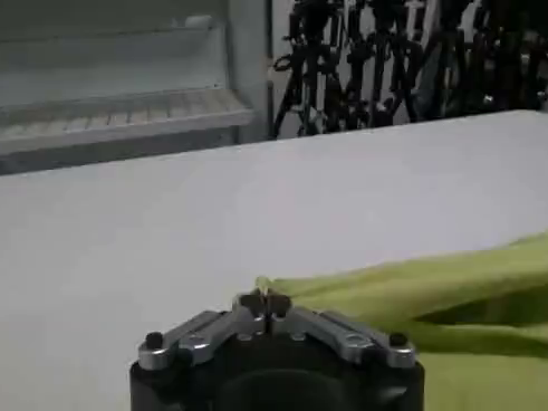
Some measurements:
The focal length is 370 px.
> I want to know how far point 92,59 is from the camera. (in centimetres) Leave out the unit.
122.3
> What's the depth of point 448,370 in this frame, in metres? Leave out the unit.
0.247
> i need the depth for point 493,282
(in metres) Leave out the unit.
0.290
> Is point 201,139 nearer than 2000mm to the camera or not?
yes
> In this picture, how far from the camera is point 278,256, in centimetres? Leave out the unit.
36.1
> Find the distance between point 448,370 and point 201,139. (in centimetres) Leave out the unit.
126.3
